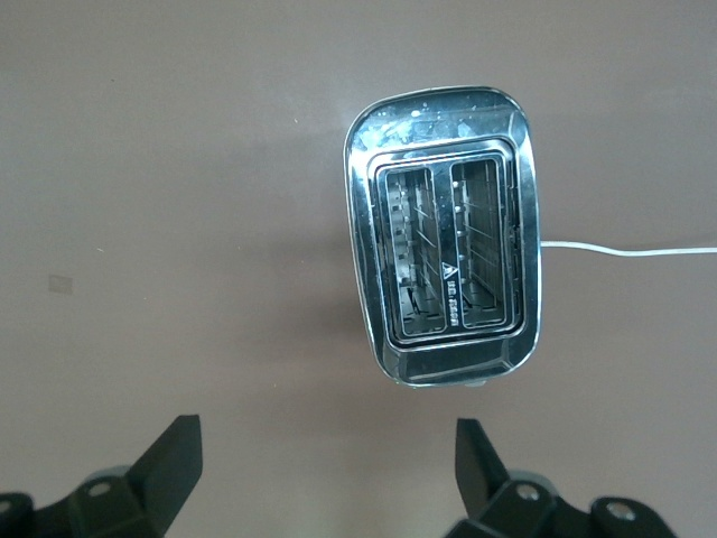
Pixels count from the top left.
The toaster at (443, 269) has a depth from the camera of 0.362 metres.
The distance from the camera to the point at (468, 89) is 0.335 metres.
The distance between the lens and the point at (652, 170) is 0.525 metres.
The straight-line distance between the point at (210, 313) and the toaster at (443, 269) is 0.334 metres.
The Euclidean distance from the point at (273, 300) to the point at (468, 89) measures 0.346 metres.
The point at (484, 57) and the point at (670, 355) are 0.460 metres apart.
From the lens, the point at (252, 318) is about 0.561 metres away.
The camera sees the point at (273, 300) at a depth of 0.557 metres.
